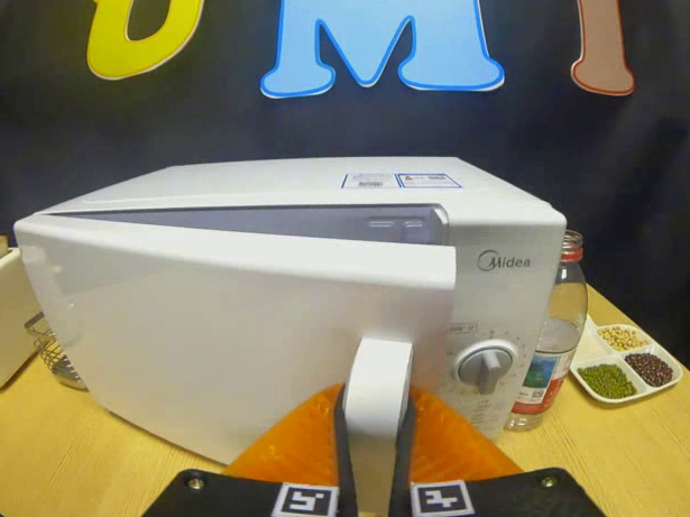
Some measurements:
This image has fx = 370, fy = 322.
Question: How distant is the surface at x=535, y=127 from the surface at x=403, y=88?
(A) 207 mm
(B) 425 mm
Answer: (A) 207 mm

Question: Please identify which of the surface at x=293, y=458 and the surface at x=516, y=455 is nearest the camera.
(A) the surface at x=516, y=455
(B) the surface at x=293, y=458
Answer: (B) the surface at x=293, y=458

Question: closer to camera: the surface at x=217, y=376 or the surface at x=403, y=88?
(A) the surface at x=403, y=88
(B) the surface at x=217, y=376
Answer: (B) the surface at x=217, y=376

Question: Is the surface at x=314, y=379 in excess of 300 mm from the lens?
(A) No
(B) Yes
Answer: (A) No

Question: how far away is the surface at x=535, y=127 from the camera in this shot
(A) 456 mm
(B) 785 mm
Answer: (A) 456 mm

Question: In this picture, how far from the camera is the surface at x=564, y=159?
(A) 121 mm
(B) 190 mm
(C) 472 mm
(D) 300 mm
Answer: (C) 472 mm

